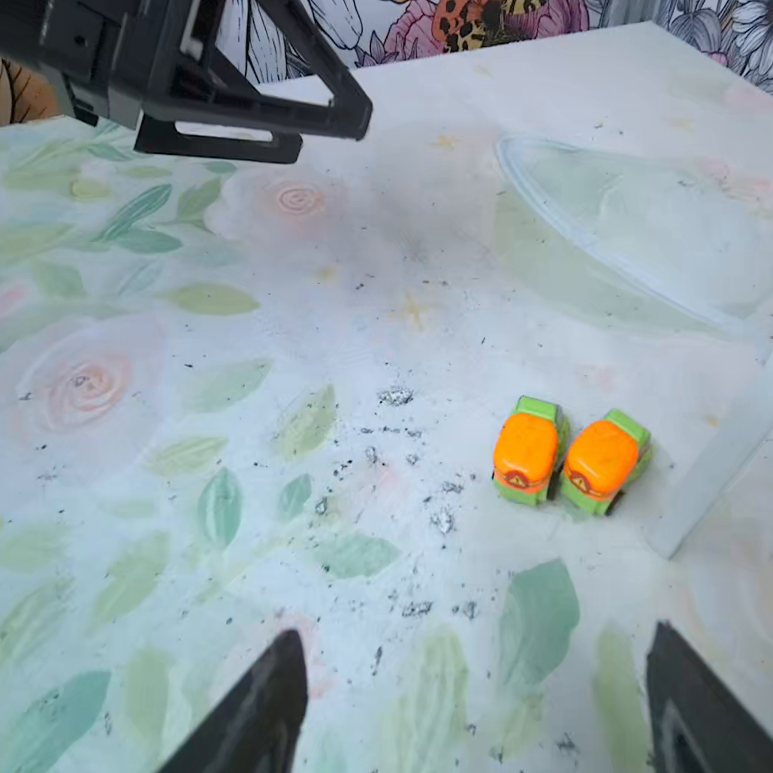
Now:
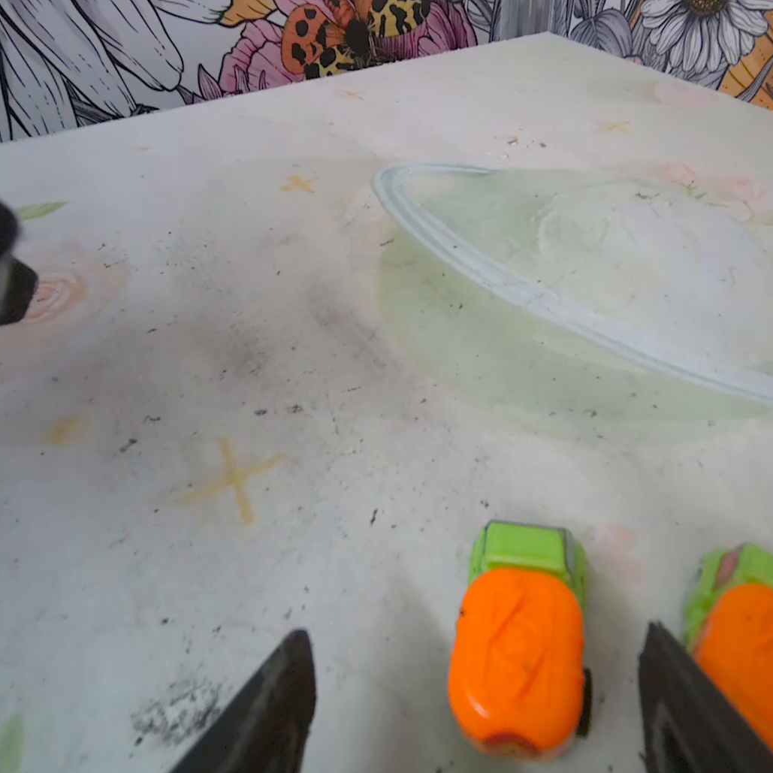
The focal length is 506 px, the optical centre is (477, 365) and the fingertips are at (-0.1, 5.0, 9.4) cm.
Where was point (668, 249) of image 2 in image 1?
[688, 224]
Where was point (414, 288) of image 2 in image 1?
[515, 225]
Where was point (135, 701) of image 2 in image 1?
[377, 389]
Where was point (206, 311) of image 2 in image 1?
[392, 221]
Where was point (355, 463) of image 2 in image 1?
[475, 315]
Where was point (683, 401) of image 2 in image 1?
[665, 316]
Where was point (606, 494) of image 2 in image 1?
[605, 353]
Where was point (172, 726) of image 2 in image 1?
[394, 400]
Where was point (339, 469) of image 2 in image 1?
[467, 316]
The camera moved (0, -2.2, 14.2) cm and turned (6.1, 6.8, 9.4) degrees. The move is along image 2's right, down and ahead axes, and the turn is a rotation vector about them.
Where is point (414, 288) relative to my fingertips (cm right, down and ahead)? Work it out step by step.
In image 1: (515, 225)
Lens distortion: small, but non-square pixels can throw off triangulation
Depth by eye ~ 22.4 cm
Right of the camera ~ -2.8 cm
Down from the camera ~ -3.2 cm
Offset = (right, down, depth) - fingertips = (-2.8, -3.2, 22.4) - (-0.1, 5.0, 9.4) = (-2.7, -8.2, 13.0) cm
Would closing now pinch that exact spot? no
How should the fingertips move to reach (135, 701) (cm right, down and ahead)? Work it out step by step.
In image 1: (377, 389)
Lens distortion: small
Corrected for the turn = (377, 389) rotated by (-6.1, -6.8, -9.4) degrees = (321, 467)
Shift in y = 467 - 701 = -234 px
Pixels from centre = 467 - 365 = 102 px
Depth = (focal length * move down - pixels from centre * move ahead) / shift = (506 * (-2.2) - 102 * 14.2) / (-234) = (-1113.2 - 1448.4) / (-234) = -2561.6 / (-234) = 10.9 cm
Right of the camera ~ -7.4 cm
Down from the camera ~ 6.7 cm
Offset = (right, down, depth) - fingertips = (-7.4, 6.7, 10.9) - (-0.1, 5.0, 9.4) = (-7.3, 1.7, 1.5) cm
Would closing now pinch that exact spot? no
